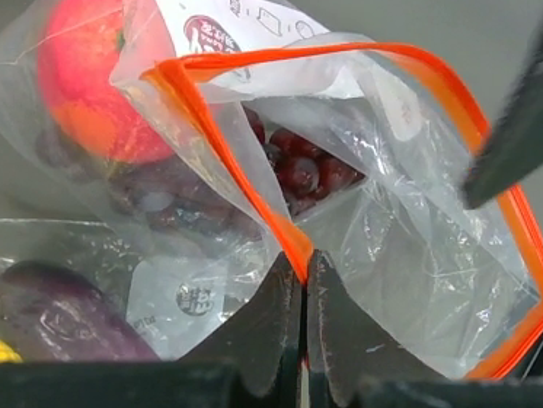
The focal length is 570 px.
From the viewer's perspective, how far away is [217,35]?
15.0cm

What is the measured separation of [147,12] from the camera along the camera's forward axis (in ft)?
0.474

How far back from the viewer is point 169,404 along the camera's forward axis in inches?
1.32

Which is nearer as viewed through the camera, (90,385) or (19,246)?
(90,385)

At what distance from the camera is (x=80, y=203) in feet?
1.061

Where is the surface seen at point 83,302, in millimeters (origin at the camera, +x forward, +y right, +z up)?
(286, -92, -48)

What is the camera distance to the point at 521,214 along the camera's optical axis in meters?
0.231

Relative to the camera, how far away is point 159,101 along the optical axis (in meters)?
0.137

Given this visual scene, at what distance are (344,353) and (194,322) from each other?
0.819 feet

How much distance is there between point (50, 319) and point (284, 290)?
197 mm

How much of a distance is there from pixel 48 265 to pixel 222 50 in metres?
0.203

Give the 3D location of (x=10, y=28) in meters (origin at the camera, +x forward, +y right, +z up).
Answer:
(0.334, -0.151, 0.102)

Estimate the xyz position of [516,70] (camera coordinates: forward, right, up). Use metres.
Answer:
(0.394, 0.174, 0.095)

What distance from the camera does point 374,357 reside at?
8.1 centimetres

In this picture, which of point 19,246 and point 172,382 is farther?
point 19,246

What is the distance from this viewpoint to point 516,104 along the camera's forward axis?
0.147 m

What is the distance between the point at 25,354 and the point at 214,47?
0.623 feet

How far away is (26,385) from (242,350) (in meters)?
0.052

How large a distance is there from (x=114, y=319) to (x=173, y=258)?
0.043 meters

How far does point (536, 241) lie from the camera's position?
231mm
